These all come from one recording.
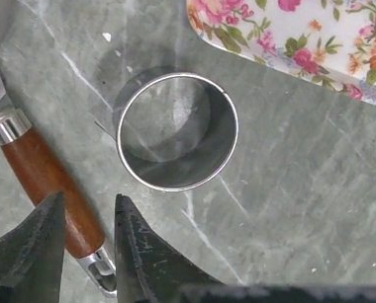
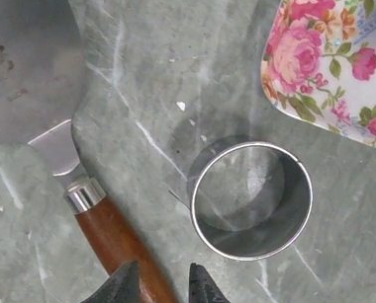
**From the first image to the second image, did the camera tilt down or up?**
up

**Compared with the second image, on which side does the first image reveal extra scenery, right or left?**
right

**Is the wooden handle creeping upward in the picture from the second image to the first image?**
yes

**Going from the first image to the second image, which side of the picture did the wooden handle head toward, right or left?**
right

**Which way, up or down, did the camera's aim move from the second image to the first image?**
down

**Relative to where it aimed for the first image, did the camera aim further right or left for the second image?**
left

